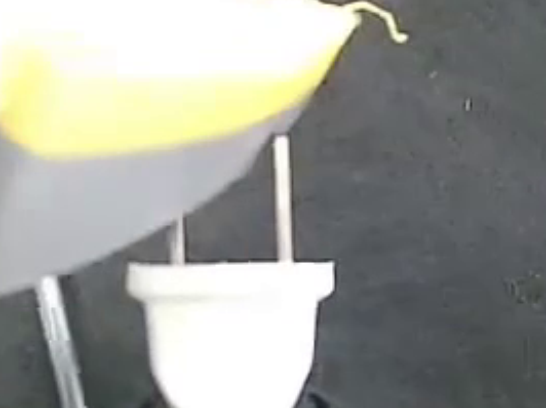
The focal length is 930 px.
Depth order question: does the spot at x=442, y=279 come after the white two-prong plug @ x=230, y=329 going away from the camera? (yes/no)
Yes

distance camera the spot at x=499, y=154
Approximately 21.3 cm

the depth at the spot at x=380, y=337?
Approximately 19.2 cm

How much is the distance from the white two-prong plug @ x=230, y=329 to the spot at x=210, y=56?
Approximately 3.5 cm

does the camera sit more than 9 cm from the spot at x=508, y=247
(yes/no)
Yes

